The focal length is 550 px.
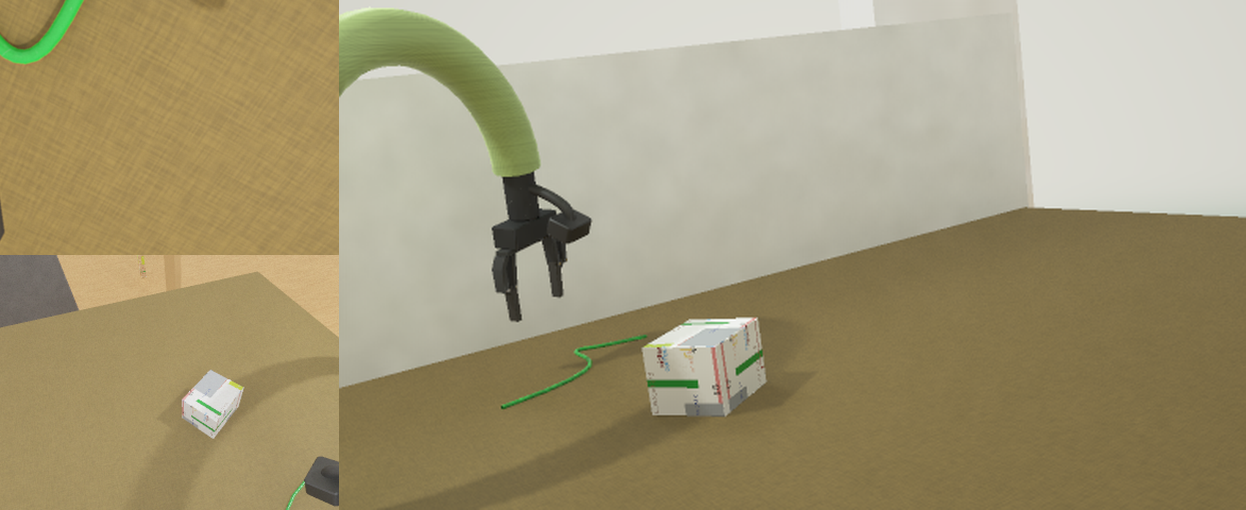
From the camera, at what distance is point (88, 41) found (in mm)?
195

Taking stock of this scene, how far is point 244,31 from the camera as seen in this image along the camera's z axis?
18.6 cm

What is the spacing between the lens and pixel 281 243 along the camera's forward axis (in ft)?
0.758

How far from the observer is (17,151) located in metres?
0.224

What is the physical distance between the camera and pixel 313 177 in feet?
0.697

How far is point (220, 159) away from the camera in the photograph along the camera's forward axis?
214 mm

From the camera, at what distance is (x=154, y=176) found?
0.727 ft

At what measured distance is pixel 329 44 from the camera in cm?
18.5

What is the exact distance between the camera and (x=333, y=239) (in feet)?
0.743
